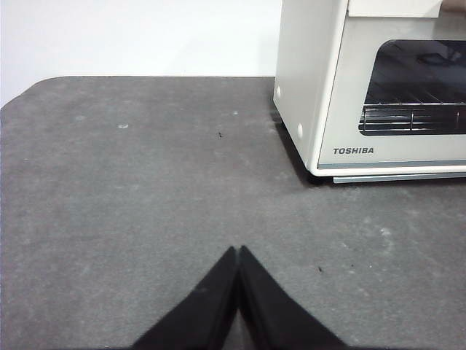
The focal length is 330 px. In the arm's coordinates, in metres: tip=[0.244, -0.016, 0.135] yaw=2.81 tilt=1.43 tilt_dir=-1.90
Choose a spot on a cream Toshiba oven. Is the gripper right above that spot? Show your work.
Cream Toshiba oven: at (369, 96)
Going straight down, the gripper lands: below the image
Error right in the image ~ 0.117 m
Error up in the image ~ 0.202 m
Image right, in the arm's axes = (cos(yaw), sin(yaw)) = (cos(2.81), sin(2.81)) = (-0.946, 0.326)
Image up, in the arm's axes = (-sin(yaw), cos(yaw)) = (-0.326, -0.946)
Move = error right * image right + error up * image up = 0.117 * (-0.946, 0.326) + 0.202 * (-0.326, -0.946) = (-0.177, -0.153) m
New position = tip + move = (0.244, -0.016) + (-0.177, -0.153) = (0.067, -0.169) m
Length of the move = sqrt((-0.177)**2 + (-0.153)**2) = 0.234 m
Lined up (within 0.02 m)? 0.234 >= 0.02, so no
